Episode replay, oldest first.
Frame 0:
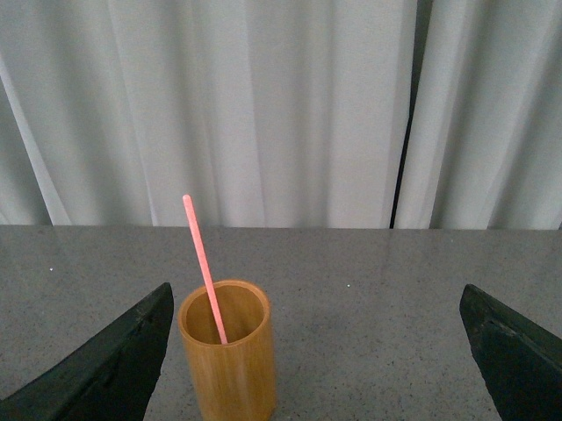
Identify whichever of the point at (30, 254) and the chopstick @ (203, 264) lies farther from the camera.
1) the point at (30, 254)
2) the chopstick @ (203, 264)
1)
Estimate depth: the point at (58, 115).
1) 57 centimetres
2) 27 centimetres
1)
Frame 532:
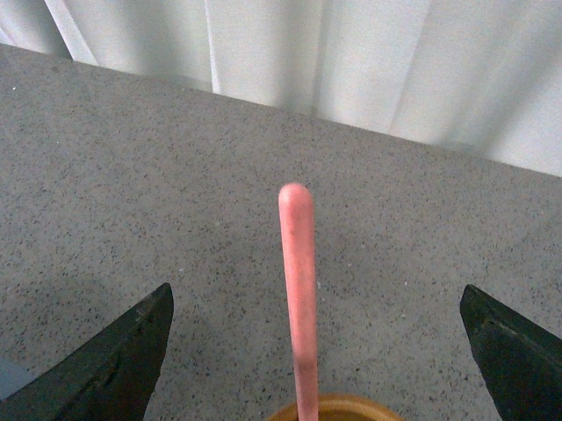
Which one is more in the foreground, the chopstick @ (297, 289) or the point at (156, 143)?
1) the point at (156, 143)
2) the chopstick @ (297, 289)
2)
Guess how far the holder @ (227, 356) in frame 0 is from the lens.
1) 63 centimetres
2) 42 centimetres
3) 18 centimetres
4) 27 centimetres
4)
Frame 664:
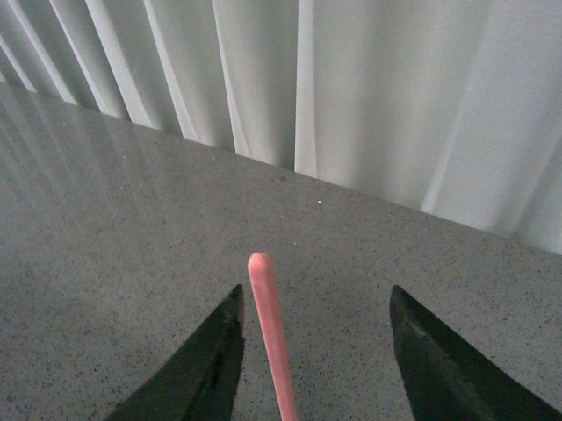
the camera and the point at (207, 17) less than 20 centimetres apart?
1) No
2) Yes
1)
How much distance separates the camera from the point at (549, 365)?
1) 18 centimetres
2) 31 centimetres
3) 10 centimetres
2)
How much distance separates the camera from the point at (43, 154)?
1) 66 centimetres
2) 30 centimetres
1)
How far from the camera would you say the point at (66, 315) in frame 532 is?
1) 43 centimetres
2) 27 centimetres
2)
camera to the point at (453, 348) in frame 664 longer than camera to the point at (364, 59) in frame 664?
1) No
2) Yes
1)
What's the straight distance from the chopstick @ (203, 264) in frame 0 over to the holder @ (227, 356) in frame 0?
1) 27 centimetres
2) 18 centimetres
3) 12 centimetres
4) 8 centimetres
4)
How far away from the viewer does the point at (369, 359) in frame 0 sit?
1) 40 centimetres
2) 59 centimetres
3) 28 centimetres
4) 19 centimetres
1)
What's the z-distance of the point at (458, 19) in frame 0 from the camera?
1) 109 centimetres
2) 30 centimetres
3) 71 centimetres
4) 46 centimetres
4)
